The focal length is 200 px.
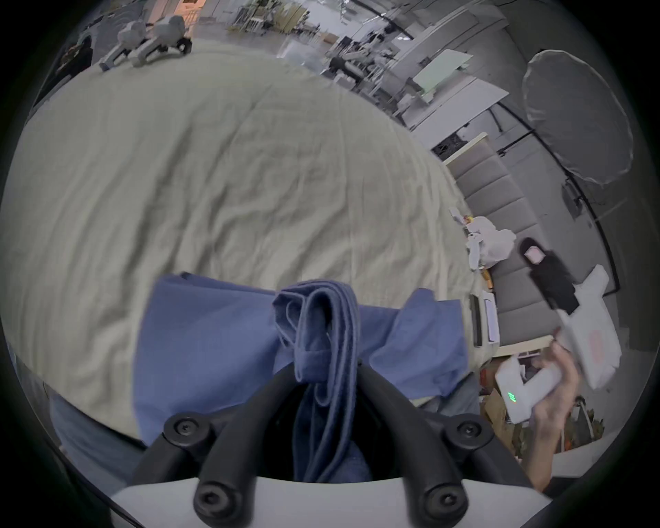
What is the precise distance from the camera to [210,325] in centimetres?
13.9

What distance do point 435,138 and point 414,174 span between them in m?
2.552

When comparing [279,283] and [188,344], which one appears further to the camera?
[279,283]

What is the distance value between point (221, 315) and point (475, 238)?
0.891 m

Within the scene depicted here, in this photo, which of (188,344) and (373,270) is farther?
(373,270)

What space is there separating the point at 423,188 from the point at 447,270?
27.7 cm

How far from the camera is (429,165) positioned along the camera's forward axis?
72.3 centimetres

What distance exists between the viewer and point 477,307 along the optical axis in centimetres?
49.0

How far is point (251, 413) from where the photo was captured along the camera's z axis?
5.0 cm

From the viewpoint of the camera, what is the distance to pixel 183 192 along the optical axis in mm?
160

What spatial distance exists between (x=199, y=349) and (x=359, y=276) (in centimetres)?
20.3

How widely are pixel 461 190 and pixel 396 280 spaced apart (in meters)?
1.011

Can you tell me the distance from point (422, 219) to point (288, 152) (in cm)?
34.9

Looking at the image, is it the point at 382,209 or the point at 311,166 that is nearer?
the point at 311,166

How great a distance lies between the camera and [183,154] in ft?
0.556

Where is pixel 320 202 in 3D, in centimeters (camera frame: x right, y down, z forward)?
(-1.4, -8.6, 26.4)

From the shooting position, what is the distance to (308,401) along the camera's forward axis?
7.4cm

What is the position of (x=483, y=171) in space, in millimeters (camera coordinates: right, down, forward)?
(858, -526, 790)

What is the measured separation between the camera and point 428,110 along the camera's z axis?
2.408 meters

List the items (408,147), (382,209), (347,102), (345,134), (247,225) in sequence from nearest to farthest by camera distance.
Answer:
1. (247,225)
2. (382,209)
3. (345,134)
4. (347,102)
5. (408,147)

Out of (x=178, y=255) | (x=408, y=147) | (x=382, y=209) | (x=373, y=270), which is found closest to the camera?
(x=178, y=255)

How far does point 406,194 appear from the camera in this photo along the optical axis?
1.458 ft

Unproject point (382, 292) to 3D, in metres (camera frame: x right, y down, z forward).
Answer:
(0.075, 0.040, 0.273)
